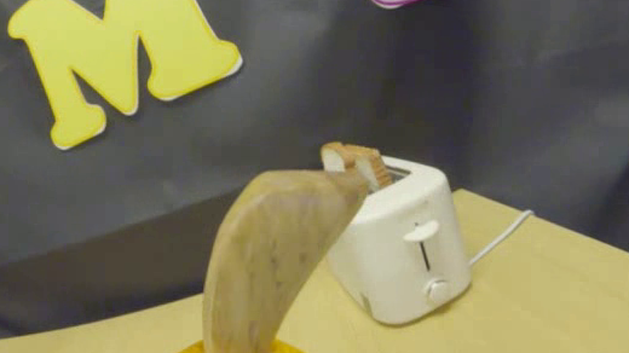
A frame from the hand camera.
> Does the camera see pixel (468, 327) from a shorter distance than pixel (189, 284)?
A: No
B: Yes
B
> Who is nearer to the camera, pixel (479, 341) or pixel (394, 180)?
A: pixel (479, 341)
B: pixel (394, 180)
A
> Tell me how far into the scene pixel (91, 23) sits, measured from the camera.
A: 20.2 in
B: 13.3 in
A
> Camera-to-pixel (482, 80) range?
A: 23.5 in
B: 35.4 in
A
